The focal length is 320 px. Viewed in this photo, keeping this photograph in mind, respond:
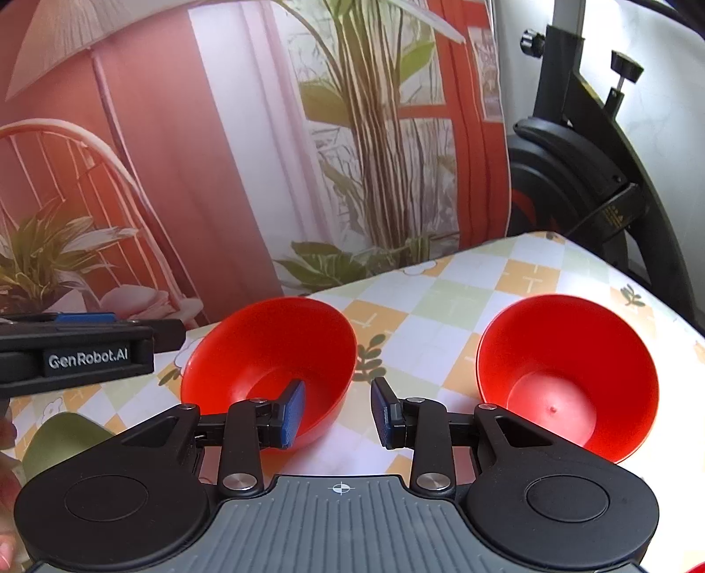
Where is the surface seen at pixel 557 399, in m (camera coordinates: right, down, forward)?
(0.150, 0.062, 0.181)

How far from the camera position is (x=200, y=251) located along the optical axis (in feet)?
1.310

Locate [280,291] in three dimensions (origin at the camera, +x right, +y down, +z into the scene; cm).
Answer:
(-8.2, -2.4, 47.3)

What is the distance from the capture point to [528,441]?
0.069 m

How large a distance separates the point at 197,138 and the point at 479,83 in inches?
15.38

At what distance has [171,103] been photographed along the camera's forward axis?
0.272 meters

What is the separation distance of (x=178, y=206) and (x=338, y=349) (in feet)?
0.909

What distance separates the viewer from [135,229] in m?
0.340

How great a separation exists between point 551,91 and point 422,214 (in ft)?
1.105

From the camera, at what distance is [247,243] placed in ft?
1.367

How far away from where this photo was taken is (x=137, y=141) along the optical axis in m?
0.280

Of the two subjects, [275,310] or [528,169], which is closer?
[275,310]

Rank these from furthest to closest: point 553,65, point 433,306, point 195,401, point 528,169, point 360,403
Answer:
point 528,169 → point 553,65 → point 433,306 → point 360,403 → point 195,401

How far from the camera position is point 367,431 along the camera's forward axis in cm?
20.6

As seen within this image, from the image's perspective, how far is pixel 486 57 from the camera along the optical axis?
1.111 ft

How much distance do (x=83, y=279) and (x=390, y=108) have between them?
459 millimetres

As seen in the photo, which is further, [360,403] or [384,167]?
[384,167]

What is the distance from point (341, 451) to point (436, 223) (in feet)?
1.289

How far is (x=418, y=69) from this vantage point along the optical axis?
1.091 ft

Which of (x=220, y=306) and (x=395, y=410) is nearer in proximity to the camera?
(x=395, y=410)

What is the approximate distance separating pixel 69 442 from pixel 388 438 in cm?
25.6

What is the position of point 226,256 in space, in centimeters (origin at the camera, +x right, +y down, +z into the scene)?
(-14.6, -6.8, 41.7)

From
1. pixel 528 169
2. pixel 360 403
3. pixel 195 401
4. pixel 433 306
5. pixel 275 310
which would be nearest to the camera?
pixel 195 401
